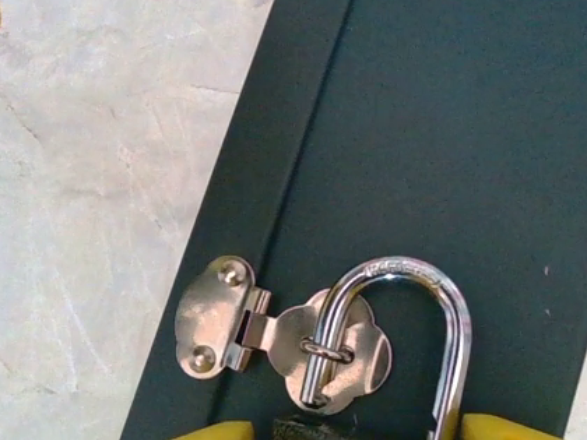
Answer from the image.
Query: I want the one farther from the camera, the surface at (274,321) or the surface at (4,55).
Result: surface at (4,55)
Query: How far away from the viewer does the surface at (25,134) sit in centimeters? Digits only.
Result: 27.8
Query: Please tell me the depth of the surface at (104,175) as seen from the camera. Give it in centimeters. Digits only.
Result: 26.3
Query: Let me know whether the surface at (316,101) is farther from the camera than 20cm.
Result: no
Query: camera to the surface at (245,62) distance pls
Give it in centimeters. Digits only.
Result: 25.6
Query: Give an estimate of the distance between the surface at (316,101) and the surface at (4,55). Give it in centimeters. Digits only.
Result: 23.8
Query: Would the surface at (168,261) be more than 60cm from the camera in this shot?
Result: no
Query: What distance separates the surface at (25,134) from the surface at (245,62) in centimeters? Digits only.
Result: 11.3
